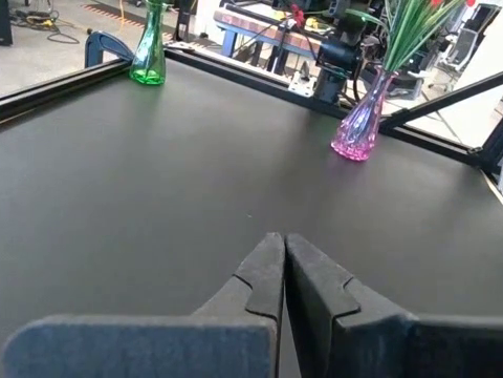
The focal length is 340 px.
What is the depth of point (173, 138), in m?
0.46
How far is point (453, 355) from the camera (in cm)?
3.6
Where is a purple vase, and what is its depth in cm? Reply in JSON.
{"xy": [353, 142], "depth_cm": 54.1}
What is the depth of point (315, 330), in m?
0.07
